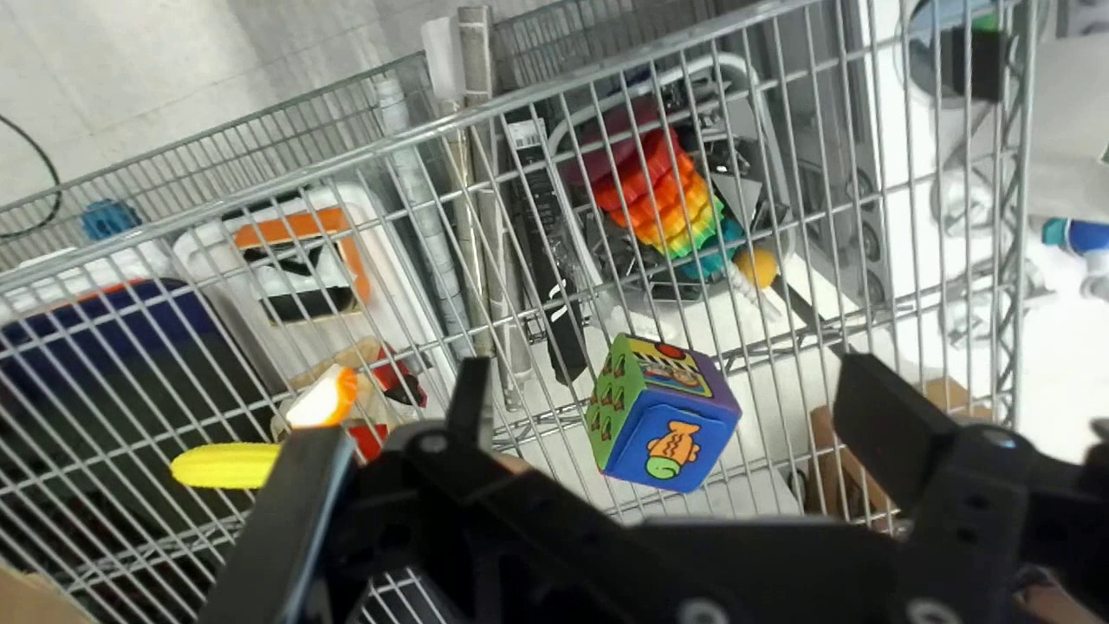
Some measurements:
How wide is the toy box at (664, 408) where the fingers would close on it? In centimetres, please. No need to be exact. The true width of the toy box at (664, 408) is 10 cm.
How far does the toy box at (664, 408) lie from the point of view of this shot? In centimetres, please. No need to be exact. The toy box at (664, 408) has a depth from the camera of 39 cm.
